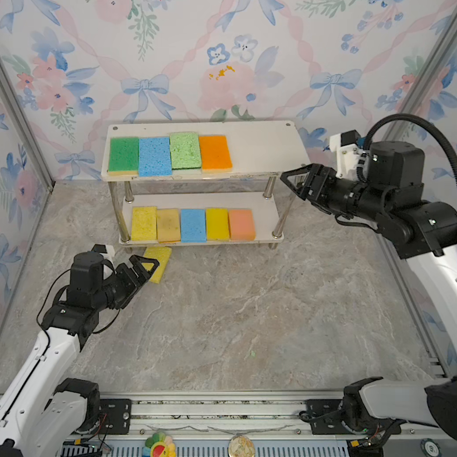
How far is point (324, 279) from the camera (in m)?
0.988
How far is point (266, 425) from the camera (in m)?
0.748
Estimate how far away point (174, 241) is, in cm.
98.5
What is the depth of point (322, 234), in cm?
108.9
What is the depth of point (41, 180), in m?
1.219
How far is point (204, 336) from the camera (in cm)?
87.7
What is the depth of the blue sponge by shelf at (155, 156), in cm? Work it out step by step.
Endpoints: (139, 156), (171, 155)
Physical span ≈ 7.7 cm
Apparent span = √((171 - 139)² + (156 - 155)²) = 32 px
Focal length ≈ 330 px
Distance from the camera = focal length · physical span / apparent span = 330 · 7.7 / 32 = 79.4 cm
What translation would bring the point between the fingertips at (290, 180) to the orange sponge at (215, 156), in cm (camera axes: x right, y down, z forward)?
-14.1, -6.9, 11.4
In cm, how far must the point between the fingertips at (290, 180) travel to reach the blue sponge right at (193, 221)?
41.2
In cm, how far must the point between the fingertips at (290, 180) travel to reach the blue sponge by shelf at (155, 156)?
31.5
